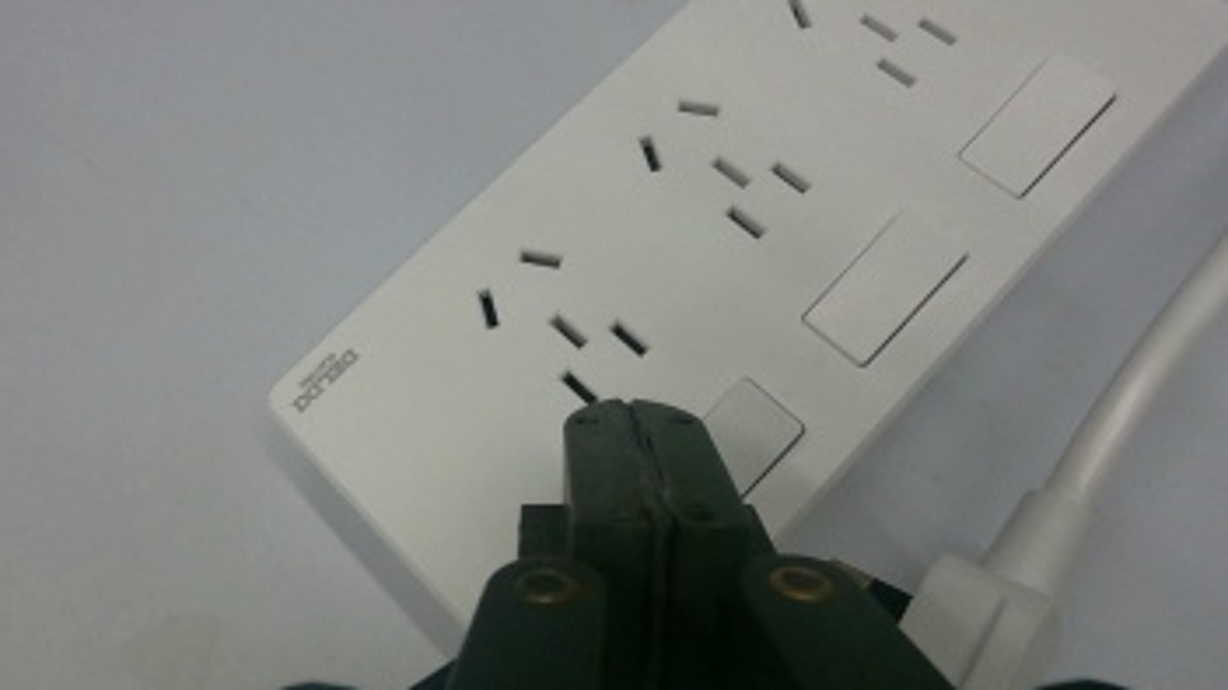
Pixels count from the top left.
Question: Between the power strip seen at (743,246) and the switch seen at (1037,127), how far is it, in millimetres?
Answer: 59 mm

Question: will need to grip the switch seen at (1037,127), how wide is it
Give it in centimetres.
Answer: 1.3 cm

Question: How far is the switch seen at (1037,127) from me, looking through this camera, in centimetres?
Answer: 13.8 cm

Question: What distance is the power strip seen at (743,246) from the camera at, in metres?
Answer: 0.138 m

